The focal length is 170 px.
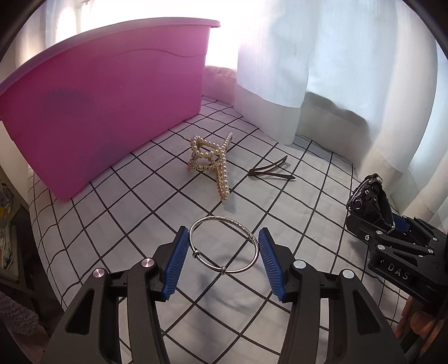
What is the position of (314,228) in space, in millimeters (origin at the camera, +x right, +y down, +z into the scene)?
(100, 45, 169)

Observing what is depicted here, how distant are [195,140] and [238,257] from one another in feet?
0.431

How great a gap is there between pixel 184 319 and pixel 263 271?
8.1 centimetres

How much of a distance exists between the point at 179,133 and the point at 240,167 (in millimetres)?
122

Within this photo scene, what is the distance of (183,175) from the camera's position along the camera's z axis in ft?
0.678

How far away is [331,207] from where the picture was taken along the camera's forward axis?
188mm

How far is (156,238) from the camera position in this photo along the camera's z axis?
0.151 meters

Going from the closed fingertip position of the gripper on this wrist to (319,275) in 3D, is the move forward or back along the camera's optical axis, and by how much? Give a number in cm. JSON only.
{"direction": "back", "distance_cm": 6.9}

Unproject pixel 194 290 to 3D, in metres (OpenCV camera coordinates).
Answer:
(-0.025, 0.086, 0.124)

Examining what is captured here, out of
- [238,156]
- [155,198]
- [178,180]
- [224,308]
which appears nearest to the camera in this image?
[224,308]

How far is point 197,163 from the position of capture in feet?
0.664

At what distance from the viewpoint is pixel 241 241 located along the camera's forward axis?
157 millimetres

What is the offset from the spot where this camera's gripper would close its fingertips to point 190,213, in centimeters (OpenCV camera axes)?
(-3.4, -0.8, 4.3)

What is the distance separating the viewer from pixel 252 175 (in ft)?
0.701

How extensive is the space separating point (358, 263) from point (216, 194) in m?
0.188

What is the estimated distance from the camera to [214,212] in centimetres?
17.6

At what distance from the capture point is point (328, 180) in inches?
8.64

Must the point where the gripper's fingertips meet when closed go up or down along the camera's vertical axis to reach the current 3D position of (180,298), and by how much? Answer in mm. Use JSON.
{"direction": "down", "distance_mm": 57}

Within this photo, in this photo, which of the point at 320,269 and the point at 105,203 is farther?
the point at 105,203

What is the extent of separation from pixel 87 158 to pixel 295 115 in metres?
0.301

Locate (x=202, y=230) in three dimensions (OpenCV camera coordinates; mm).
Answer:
(-21, 41, 162)

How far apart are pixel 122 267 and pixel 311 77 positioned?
14.59 inches

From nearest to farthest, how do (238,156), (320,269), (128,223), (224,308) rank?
1. (224,308)
2. (320,269)
3. (128,223)
4. (238,156)

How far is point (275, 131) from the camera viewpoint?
260 mm

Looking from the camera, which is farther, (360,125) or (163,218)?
(360,125)

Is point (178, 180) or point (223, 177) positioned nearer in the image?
point (223, 177)

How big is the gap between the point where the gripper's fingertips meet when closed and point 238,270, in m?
0.040
